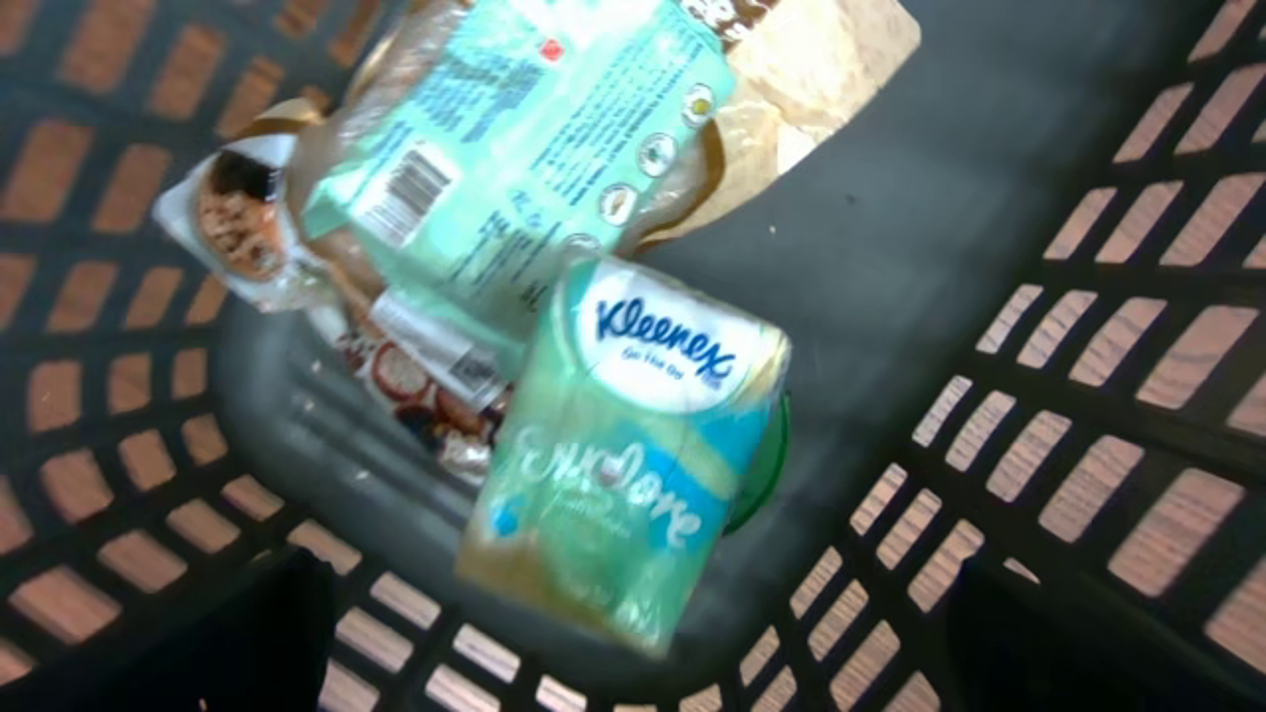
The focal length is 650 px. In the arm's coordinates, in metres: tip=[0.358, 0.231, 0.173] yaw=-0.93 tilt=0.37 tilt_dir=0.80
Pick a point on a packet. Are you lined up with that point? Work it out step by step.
Packet: at (647, 388)
Spot straight below the gripper: (640, 507)
Offset right in the picture ≈ 0.002 m
Offset up in the picture ≈ 0.024 m
Picture right, in the arm's axes = (cos(yaw), sin(yaw)) = (cos(-0.93), sin(-0.93)) = (0.598, -0.802)
Picture up, in the arm's axes = (-sin(yaw), cos(yaw)) = (0.802, 0.598)
Move = offset right * picture right + offset up * picture up = 0.002 * (0.598, -0.802) + 0.024 * (0.802, 0.598) = (0.020, 0.013) m
Target = tip + move = (0.358, 0.231) + (0.020, 0.013) = (0.378, 0.244) m
Length of the move = sqrt(0.020^2 + 0.013^2) = 0.024 m
Lined up (within 0.02 m)? 0.024 >= 0.02, so no
